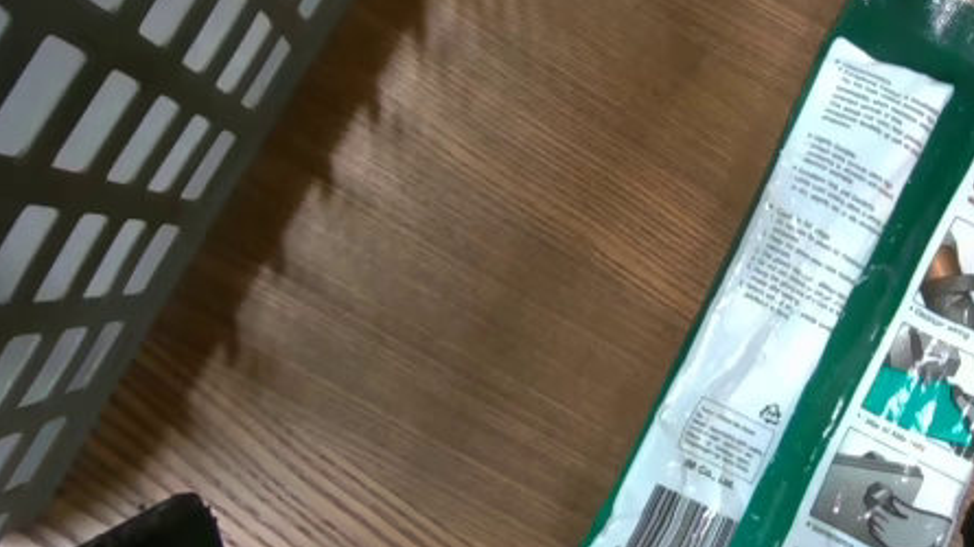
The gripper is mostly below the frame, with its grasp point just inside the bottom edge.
To get the tool pointing straight at the printed barcode, which way do I go and by how much? (in millimetres) A rough figure will do.

right by 34 mm, down by 134 mm

What's the depth to the printed barcode? (in millimetres) A rough figure will do.

about 270 mm

